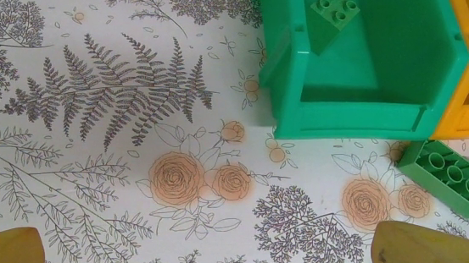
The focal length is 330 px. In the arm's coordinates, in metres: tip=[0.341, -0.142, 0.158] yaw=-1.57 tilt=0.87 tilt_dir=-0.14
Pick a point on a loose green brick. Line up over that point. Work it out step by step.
Loose green brick: pixel (439, 171)
Going straight down, the gripper lands at: (172, 253)
Offset right in the image ≈ 0.204 m
Offset up in the image ≈ 0.057 m
Image right, in the arm's axes = (cos(yaw), sin(yaw)) = (cos(-1.57), sin(-1.57)) = (0.001, -1.000)
Image up, in the arm's axes = (-sin(yaw), cos(yaw)) = (1.000, 0.001)
Move = offset right · image right + offset up · image up = 0.204 · (0.001, -1.000) + 0.057 · (1.000, 0.001) = (0.057, -0.204) m
Goal = tip + move = (0.341, -0.142) + (0.057, -0.204) = (0.398, -0.346) m
Length of the move = √(0.057² + (-0.204)²) = 0.212 m
Lined up before moving (within 0.02 m)? 0.212 ≥ 0.02, so no
